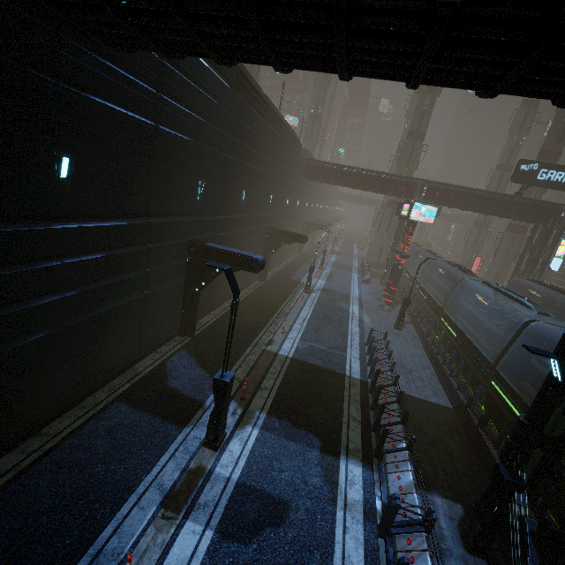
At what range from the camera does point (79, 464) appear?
7.44 m

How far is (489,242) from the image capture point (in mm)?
68250

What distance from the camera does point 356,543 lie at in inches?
274

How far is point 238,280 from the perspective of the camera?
70.6 ft

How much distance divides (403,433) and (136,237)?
11501 millimetres

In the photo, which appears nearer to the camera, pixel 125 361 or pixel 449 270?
pixel 125 361

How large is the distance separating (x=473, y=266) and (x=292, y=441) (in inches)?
1861

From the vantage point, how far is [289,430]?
9.92m

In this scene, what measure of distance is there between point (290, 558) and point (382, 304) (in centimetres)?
2252

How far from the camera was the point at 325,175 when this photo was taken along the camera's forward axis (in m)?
31.8

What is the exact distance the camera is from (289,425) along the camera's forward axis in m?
10.2

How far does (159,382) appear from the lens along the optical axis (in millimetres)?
10891

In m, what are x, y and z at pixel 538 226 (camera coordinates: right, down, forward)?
(27.64, -6.06, 30.55)

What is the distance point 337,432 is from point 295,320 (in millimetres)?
9222

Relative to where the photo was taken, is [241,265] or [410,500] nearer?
[410,500]

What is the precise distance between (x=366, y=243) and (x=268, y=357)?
6876 cm

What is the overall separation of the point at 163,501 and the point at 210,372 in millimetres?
5333

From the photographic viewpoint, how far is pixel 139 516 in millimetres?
6613

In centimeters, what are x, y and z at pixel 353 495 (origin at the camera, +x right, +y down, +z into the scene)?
(204, 613, 812)

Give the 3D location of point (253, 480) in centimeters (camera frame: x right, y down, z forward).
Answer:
(-81, 558, 796)

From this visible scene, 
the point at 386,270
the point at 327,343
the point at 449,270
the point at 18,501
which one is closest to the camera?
the point at 18,501

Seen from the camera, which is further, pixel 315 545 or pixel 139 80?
pixel 139 80

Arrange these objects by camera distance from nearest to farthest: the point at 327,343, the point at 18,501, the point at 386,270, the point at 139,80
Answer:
the point at 18,501 < the point at 139,80 < the point at 327,343 < the point at 386,270
